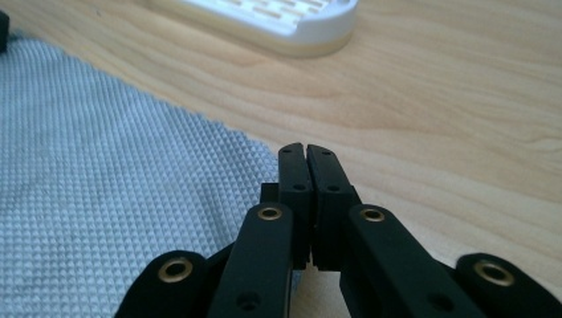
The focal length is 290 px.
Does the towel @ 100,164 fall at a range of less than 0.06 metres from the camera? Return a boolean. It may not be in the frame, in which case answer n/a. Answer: false
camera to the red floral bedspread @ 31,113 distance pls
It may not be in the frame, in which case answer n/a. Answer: n/a
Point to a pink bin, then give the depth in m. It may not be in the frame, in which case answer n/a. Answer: n/a
